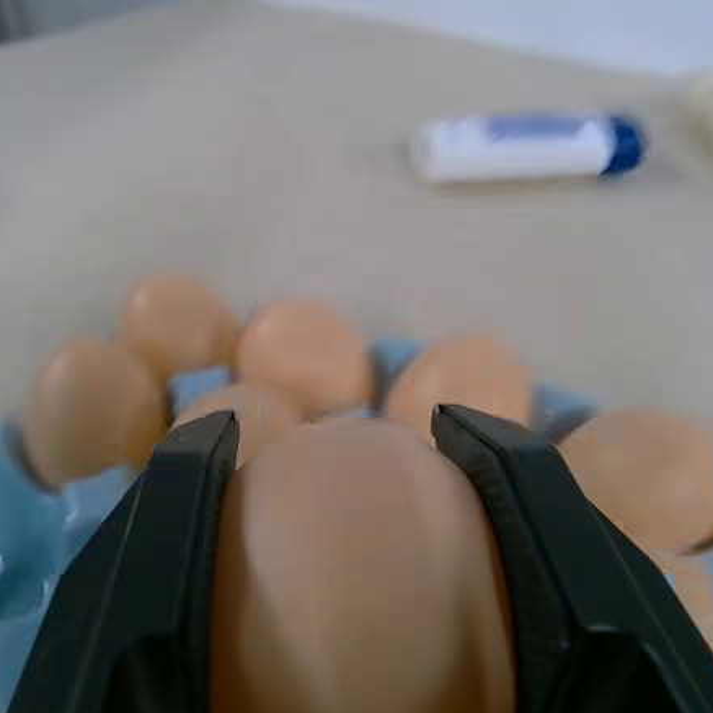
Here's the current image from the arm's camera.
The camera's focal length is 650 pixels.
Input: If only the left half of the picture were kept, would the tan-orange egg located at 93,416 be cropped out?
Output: no
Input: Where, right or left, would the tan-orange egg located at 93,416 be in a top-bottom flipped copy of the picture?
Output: left
